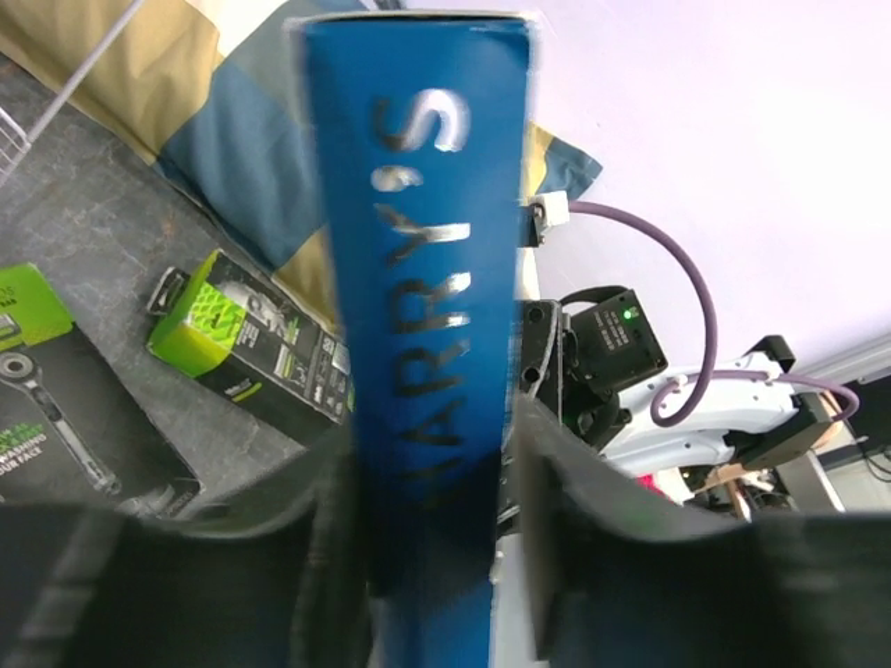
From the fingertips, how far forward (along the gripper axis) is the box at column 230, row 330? 21.0 centimeters
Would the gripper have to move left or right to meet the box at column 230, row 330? left
